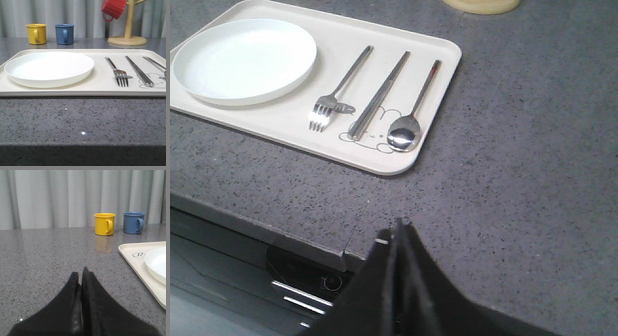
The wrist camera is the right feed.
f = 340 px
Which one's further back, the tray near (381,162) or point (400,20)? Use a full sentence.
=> As for the tray near (381,162) and point (400,20), the farther away is point (400,20).
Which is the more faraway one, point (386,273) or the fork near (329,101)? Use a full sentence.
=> Comparing how far point (386,273) and the fork near (329,101) are from the camera, the farther is the fork near (329,101).
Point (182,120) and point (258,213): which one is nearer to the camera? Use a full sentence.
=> Comparing point (182,120) and point (258,213), the smaller distance from the camera belongs to point (258,213).
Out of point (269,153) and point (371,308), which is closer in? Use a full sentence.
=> Checking point (269,153) against point (371,308), the one with less depth is point (371,308).
